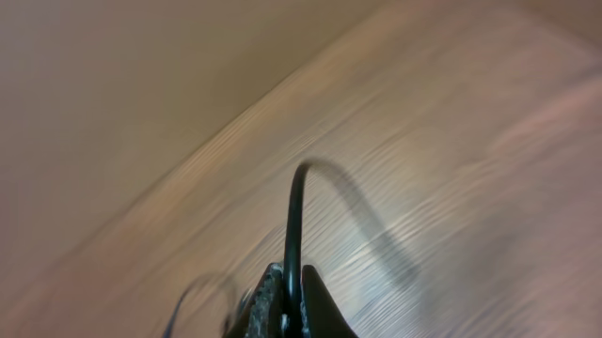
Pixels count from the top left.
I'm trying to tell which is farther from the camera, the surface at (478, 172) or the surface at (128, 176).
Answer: the surface at (128, 176)
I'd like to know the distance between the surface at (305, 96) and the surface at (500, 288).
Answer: roughly 469 mm
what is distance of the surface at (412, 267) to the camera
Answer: roughly 470 mm
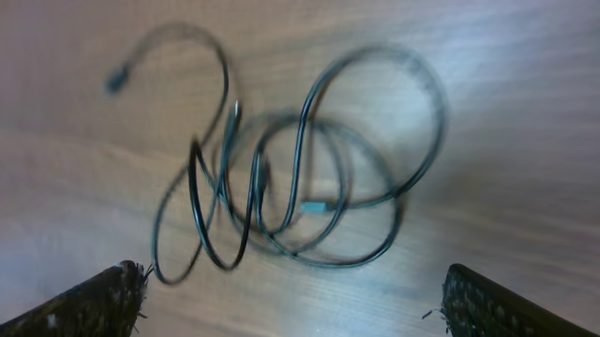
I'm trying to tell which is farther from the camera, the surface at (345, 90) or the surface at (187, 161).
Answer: the surface at (187, 161)
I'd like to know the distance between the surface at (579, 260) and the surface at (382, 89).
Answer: roughly 162 mm
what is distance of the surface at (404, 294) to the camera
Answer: roughly 235 mm
